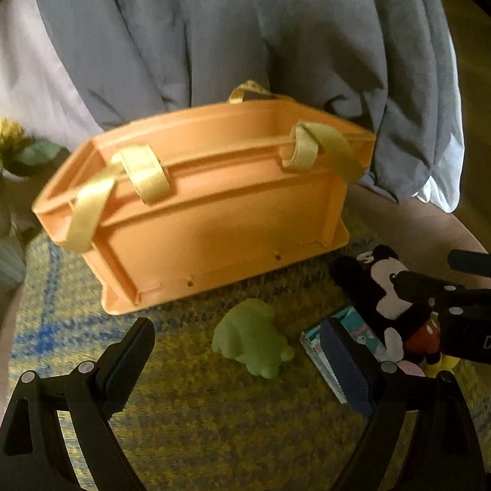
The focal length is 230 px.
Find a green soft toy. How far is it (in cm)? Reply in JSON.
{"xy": [251, 340], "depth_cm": 15.5}
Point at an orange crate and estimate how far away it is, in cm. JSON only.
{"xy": [217, 212], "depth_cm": 18.0}
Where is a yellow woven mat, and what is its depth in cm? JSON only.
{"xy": [225, 427], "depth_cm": 14.3}
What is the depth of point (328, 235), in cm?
24.1
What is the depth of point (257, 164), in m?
0.153
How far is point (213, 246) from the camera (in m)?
0.208
